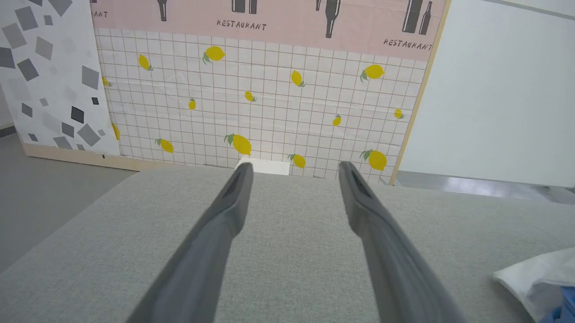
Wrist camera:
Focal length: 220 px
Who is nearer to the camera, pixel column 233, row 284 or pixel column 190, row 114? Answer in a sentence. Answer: For pixel column 233, row 284 versus pixel column 190, row 114, closer to the camera is pixel column 233, row 284.
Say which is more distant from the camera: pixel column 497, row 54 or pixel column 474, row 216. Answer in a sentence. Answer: Seen from the camera, of pixel column 497, row 54 and pixel column 474, row 216 the further one is pixel column 497, row 54.
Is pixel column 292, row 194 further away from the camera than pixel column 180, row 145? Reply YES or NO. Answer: NO
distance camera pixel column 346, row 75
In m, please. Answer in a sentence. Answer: Pixel column 346, row 75 has a depth from the camera of 0.84 meters.
